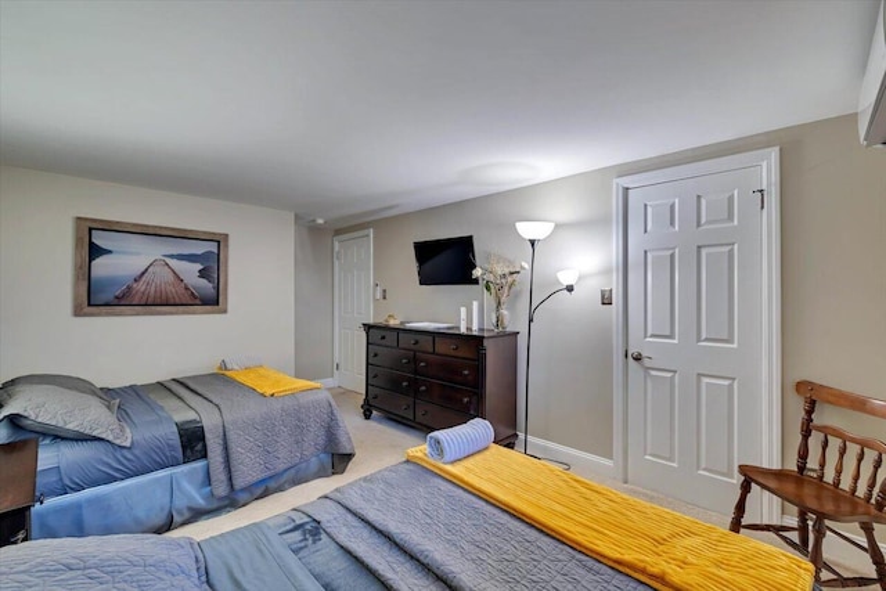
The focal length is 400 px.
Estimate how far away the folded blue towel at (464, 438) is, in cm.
173.2
